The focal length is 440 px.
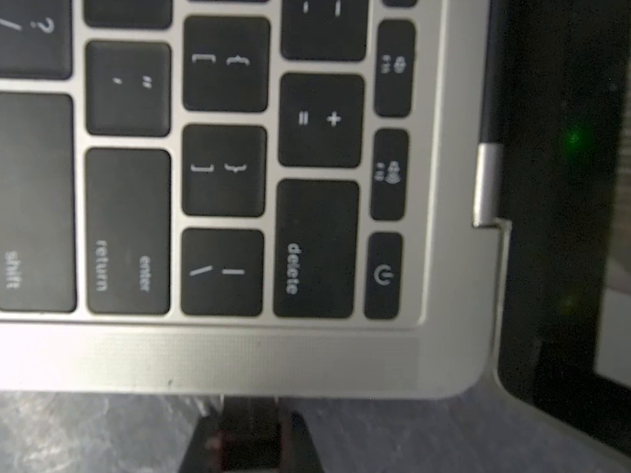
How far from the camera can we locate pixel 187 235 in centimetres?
8.1

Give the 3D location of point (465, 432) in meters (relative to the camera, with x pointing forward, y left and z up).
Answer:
(0.112, -0.033, -0.041)

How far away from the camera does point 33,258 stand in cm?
7.6

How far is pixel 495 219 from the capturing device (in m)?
0.094

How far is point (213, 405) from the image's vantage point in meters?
0.099

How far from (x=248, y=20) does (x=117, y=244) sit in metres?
0.046

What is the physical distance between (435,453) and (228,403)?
0.049 metres

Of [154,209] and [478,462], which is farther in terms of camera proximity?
[478,462]

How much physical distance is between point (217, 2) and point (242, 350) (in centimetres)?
6.2

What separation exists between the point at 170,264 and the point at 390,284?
0.141 ft

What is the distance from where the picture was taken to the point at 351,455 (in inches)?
4.26

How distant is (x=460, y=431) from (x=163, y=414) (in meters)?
0.068

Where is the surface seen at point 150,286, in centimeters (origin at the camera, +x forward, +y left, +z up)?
(8.2, 3.2, -0.9)

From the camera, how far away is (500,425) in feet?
0.371

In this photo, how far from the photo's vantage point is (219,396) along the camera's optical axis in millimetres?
99

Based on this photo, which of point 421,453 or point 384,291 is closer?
point 384,291

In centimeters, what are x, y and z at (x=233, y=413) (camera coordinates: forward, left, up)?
(9.9, 1.9, -3.6)

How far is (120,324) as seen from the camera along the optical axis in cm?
8.2

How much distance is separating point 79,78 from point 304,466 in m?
0.078

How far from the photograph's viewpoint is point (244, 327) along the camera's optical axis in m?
0.087
